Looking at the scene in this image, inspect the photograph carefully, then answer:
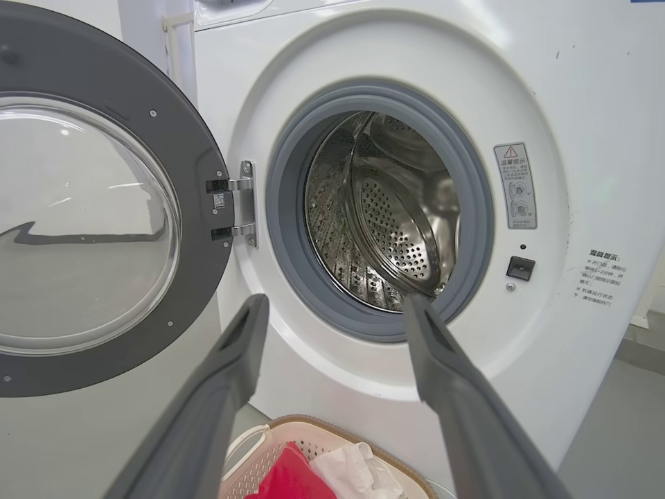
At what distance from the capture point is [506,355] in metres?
0.363

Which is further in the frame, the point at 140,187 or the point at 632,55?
the point at 140,187

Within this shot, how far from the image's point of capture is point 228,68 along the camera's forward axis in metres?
0.484

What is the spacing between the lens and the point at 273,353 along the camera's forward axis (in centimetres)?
59.6

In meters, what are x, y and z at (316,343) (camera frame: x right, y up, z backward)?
(-0.029, -0.155, -0.550)

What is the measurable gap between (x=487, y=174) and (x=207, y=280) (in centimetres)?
41.7

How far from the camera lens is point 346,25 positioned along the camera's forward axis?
38.4 cm

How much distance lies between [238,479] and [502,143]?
54.1 centimetres

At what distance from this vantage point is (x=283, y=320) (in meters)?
0.582

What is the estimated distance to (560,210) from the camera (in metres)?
0.307

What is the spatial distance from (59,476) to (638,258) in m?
0.901

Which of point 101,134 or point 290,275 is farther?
point 290,275

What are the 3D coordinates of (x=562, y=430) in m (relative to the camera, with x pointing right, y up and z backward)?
(0.236, -0.185, -0.335)

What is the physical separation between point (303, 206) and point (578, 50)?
400mm

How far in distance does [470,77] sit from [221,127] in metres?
0.356

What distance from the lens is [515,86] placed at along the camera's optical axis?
0.305m

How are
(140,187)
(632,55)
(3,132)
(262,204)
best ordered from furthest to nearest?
(262,204), (140,187), (3,132), (632,55)

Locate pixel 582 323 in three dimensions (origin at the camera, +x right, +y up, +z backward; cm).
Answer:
(22.6, -6.7, -30.5)

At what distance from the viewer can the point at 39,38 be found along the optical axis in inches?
13.16

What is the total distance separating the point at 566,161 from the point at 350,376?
0.390 meters

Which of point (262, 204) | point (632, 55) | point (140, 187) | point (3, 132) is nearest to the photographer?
point (632, 55)

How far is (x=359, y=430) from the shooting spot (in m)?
0.517

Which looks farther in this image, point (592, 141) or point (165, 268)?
point (165, 268)
